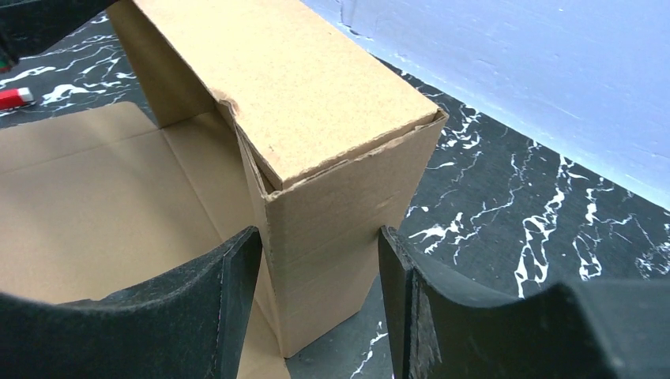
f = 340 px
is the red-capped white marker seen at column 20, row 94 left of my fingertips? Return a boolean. True
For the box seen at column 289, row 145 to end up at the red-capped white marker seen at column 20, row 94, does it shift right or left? Left.
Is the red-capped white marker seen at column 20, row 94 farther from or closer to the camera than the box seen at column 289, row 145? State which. Farther.
